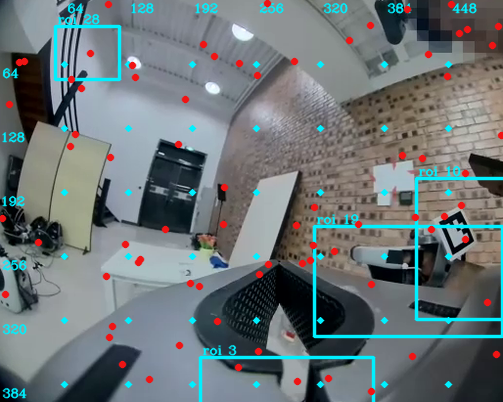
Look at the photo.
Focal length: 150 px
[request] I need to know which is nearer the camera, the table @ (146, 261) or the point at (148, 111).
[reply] The table @ (146, 261).
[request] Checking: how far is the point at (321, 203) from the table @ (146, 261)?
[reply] 4.9 ft.
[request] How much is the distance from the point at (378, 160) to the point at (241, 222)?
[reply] 8.0 ft.
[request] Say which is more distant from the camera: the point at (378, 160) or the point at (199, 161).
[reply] The point at (199, 161).
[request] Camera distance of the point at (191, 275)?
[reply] 2.9 ft.
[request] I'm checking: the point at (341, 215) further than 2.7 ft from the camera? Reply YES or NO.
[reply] YES.
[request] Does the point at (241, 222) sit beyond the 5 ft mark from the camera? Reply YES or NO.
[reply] YES.
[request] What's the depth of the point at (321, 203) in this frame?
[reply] 4.4 ft.
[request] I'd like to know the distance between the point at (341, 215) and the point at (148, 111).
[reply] 22.9 ft.
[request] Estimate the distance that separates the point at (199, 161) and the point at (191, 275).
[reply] 18.7 ft.
